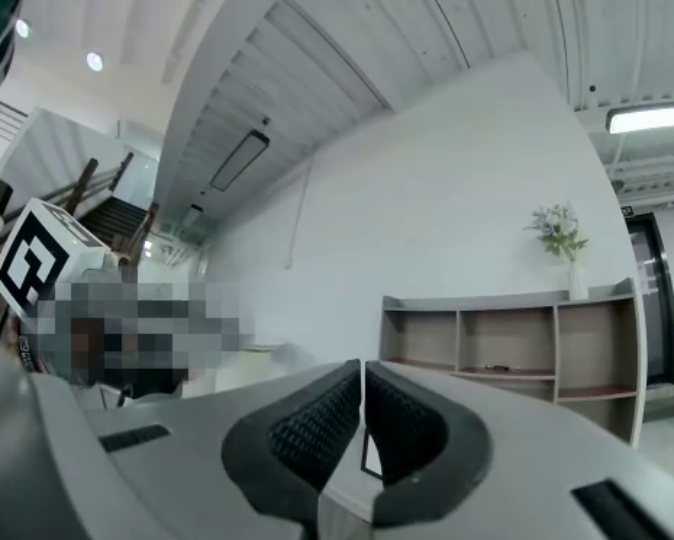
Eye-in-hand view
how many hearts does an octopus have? an octopus has three hearts.
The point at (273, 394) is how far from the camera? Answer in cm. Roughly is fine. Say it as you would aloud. seven centimetres
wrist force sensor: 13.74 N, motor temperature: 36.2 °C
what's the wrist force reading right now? the wrist force sensor reads 13.74 N.
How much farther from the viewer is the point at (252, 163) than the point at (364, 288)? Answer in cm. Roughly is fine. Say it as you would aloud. one hundred twenty-six centimetres
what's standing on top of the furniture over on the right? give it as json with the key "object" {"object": "vase of flowers"}
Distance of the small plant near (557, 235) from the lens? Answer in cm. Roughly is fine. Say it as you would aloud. forty-six centimetres
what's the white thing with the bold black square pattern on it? a cube with a fiducial-style marker
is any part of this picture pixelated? yes, there's a blocky pixelated patch on the left side.
